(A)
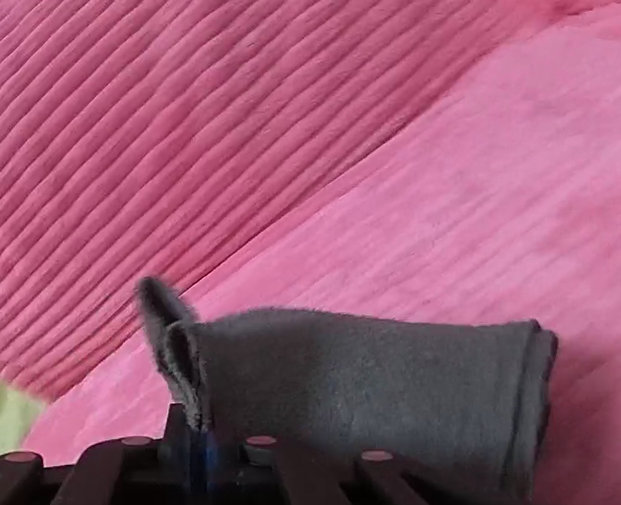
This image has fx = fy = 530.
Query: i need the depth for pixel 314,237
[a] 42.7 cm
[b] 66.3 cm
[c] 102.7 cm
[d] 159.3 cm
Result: [a]
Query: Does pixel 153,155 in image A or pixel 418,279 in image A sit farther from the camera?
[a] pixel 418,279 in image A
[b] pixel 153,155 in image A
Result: [b]
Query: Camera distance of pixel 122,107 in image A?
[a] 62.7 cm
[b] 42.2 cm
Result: [b]
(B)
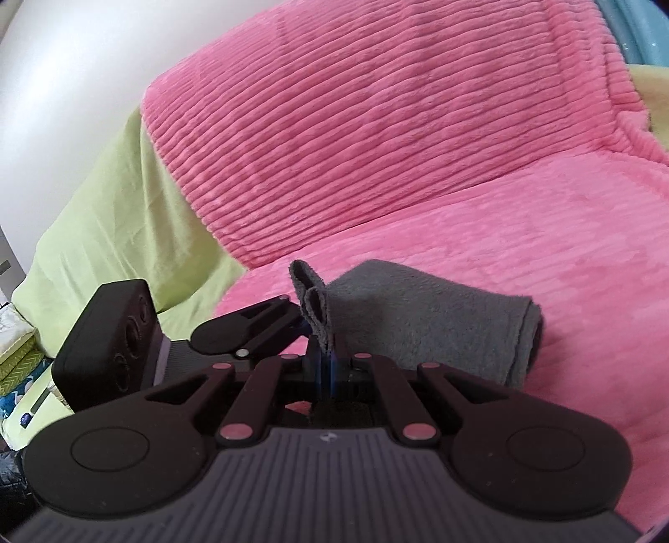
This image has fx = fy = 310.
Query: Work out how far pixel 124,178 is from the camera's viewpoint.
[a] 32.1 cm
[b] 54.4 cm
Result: [b]
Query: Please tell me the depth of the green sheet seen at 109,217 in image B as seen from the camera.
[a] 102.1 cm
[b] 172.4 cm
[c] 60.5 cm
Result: [c]
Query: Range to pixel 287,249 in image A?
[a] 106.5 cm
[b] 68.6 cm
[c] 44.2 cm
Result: [c]
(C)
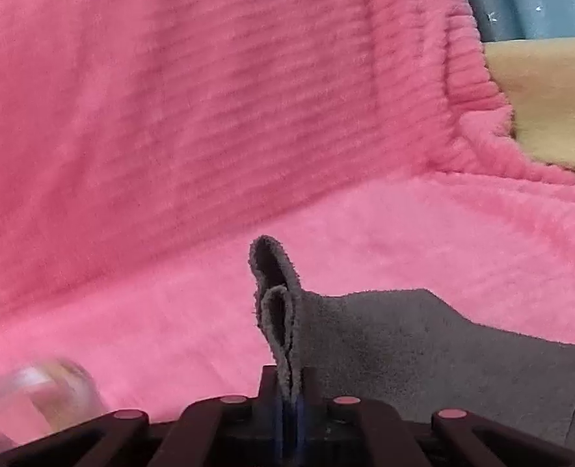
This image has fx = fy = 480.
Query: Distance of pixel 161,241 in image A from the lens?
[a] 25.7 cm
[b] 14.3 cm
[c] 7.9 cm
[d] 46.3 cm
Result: [d]
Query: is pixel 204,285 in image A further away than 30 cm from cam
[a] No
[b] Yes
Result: [b]
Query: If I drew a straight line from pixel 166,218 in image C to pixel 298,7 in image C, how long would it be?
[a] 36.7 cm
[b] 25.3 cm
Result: [b]
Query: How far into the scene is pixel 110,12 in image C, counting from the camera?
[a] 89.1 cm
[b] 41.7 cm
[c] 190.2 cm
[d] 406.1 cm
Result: [b]
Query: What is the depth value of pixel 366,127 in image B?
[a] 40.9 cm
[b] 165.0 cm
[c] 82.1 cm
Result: [a]
